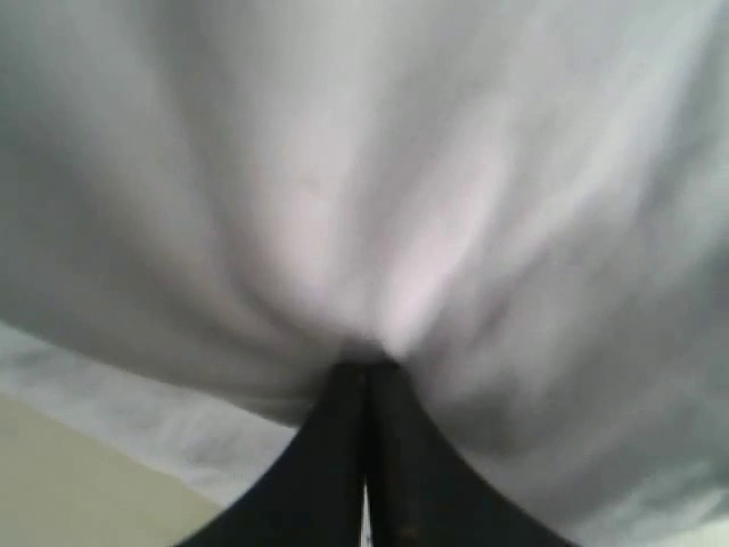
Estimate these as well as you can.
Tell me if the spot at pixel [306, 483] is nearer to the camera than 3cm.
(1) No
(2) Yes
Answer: (1) No
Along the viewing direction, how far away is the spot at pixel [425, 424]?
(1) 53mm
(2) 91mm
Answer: (2) 91mm
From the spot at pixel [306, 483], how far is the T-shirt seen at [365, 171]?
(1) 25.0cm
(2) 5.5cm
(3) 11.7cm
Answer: (2) 5.5cm
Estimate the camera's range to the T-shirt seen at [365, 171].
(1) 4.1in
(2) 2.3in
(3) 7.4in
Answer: (1) 4.1in
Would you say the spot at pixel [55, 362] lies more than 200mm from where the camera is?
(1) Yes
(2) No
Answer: (2) No
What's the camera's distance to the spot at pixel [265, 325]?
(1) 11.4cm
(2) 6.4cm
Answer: (1) 11.4cm
